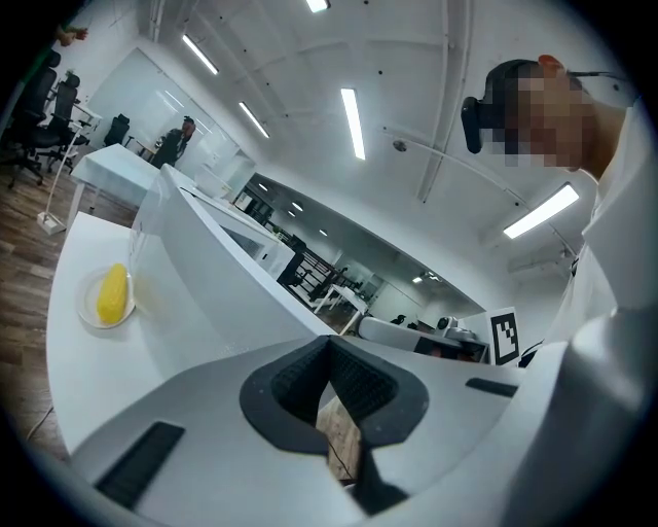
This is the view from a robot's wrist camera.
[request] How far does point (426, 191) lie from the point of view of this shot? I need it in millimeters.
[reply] 2722 mm
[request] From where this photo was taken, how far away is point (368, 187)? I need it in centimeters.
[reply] 351.8 cm
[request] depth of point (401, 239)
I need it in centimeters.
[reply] 318.2 cm
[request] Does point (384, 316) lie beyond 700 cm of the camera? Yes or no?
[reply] no
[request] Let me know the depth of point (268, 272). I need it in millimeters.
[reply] 519 mm
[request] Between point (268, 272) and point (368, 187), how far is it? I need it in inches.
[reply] 145.5 in
